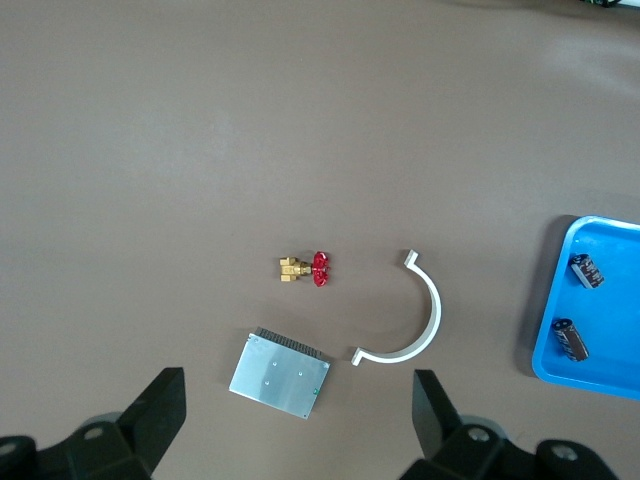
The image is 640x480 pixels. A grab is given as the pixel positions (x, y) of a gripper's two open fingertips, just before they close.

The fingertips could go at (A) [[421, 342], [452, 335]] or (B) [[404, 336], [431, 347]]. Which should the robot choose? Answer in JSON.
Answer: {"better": "B", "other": "finger_hits_object"}

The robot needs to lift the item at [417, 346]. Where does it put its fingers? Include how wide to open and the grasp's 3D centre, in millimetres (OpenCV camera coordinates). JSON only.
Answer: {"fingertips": [[416, 320], [446, 312]], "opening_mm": 50, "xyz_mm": [170, 113, 607]}

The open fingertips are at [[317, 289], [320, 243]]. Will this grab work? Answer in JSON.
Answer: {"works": true}

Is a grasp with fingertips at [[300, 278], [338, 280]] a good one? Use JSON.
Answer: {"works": true}

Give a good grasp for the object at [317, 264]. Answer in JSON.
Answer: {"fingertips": [[306, 266], [332, 266]]}

